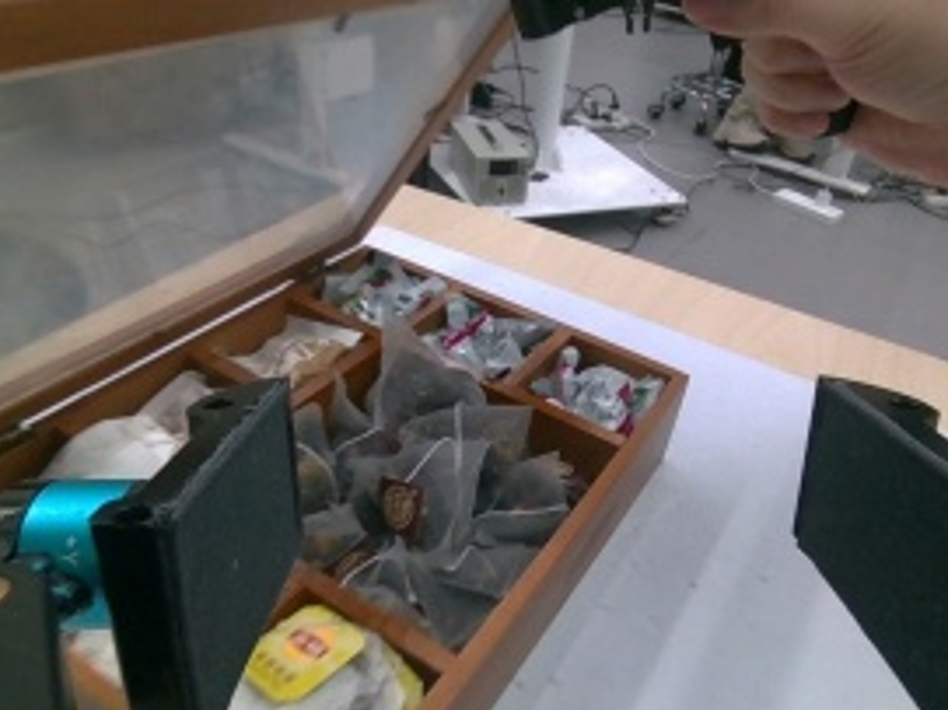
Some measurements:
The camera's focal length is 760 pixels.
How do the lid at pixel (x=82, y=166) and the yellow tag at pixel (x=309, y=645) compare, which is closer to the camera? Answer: lid
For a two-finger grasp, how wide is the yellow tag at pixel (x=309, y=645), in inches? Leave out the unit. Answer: 1.2
